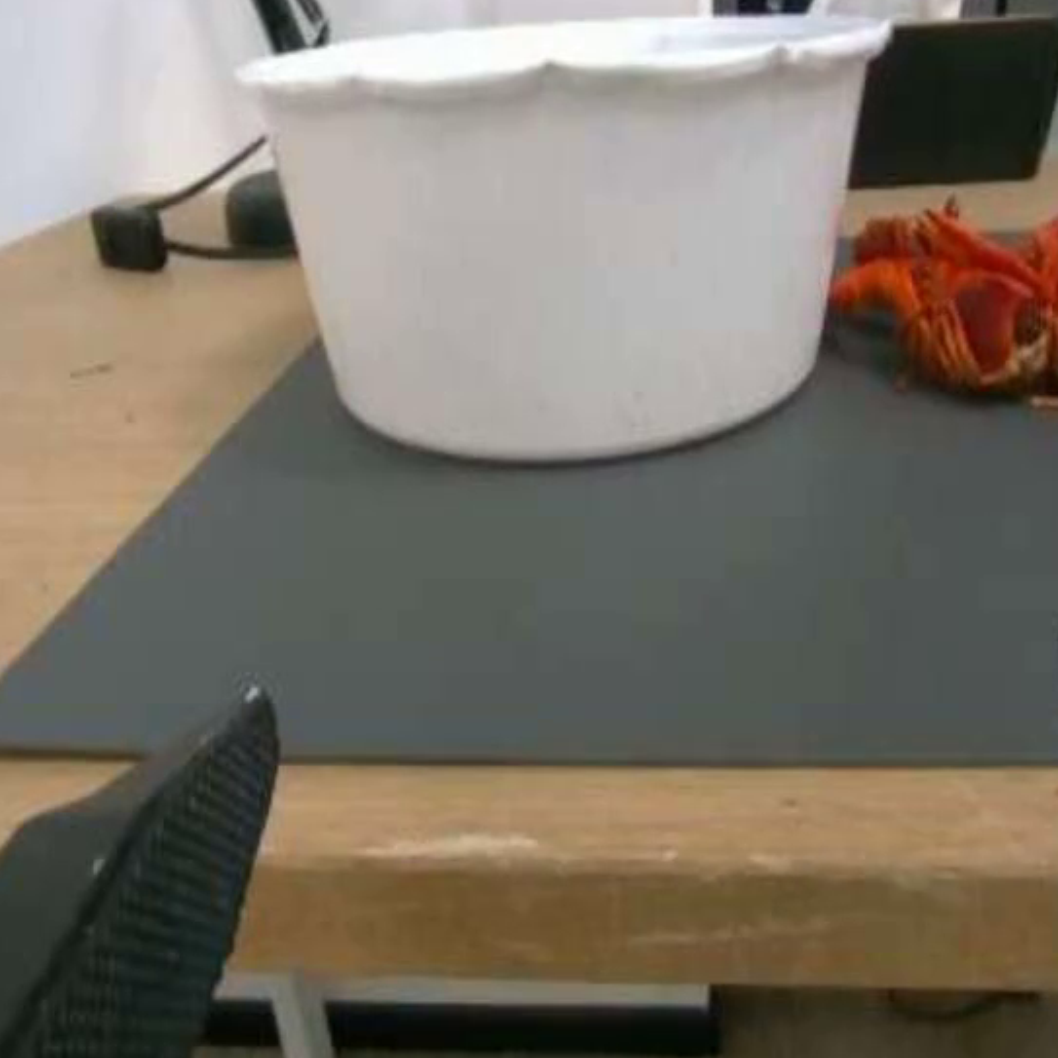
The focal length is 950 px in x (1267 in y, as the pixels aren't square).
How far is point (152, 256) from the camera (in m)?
0.57
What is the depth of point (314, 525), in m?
0.28
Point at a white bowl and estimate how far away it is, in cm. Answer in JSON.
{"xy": [567, 226], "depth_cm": 26.1}
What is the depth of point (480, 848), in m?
0.17
